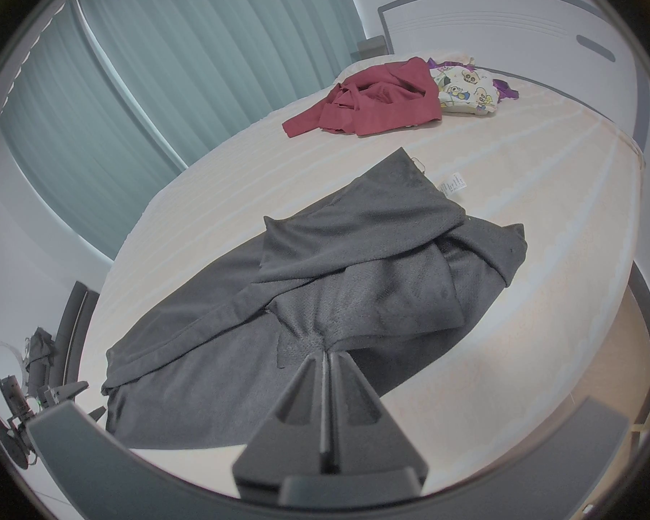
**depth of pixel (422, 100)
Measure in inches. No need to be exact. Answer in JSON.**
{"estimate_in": 9}

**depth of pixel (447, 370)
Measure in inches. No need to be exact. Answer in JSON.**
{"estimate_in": 4}

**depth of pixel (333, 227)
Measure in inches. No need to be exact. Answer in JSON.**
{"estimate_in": 6}

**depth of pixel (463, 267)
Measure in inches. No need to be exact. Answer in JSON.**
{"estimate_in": 4}

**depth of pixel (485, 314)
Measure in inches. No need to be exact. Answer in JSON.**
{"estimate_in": 4}

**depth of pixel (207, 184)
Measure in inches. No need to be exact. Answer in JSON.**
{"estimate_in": 20}

